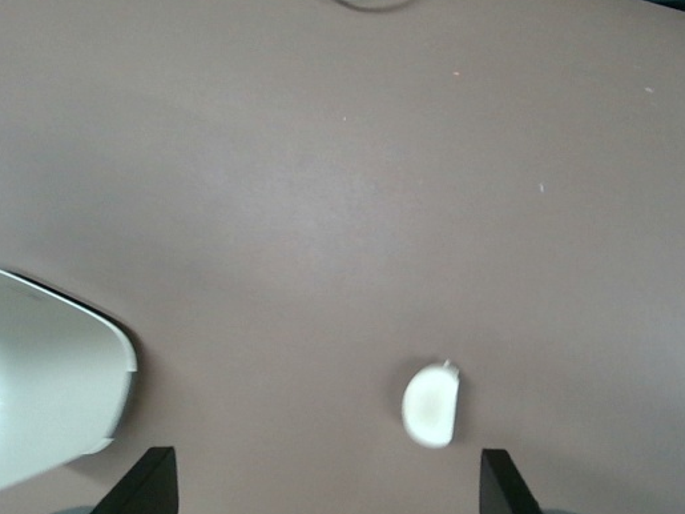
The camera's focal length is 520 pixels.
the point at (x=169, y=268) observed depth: 49 centimetres
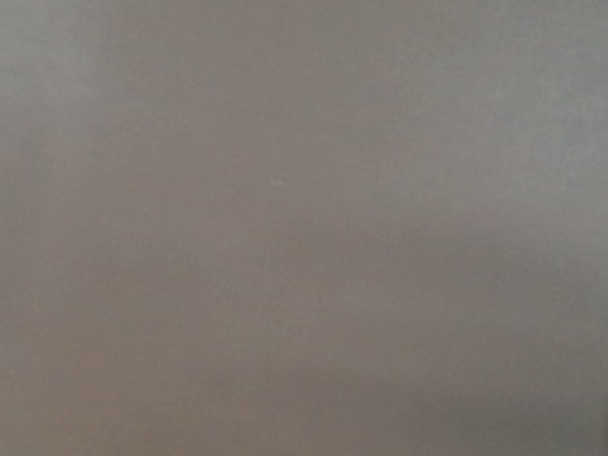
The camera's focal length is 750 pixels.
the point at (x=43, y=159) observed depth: 44 centimetres
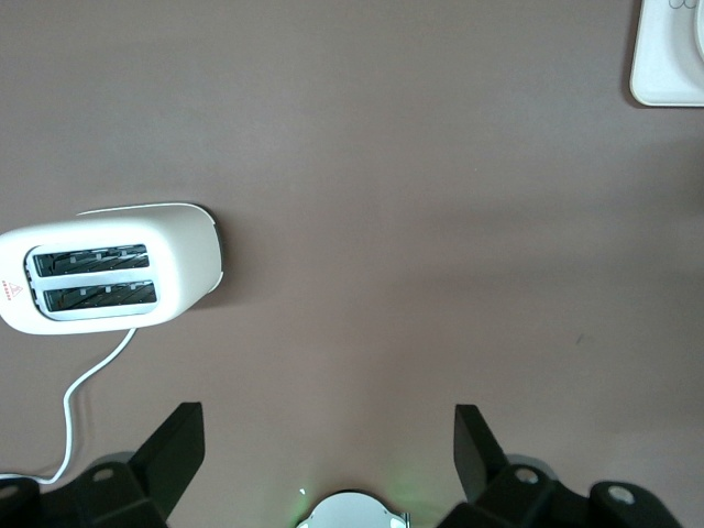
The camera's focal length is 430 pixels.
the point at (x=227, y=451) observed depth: 70 centimetres
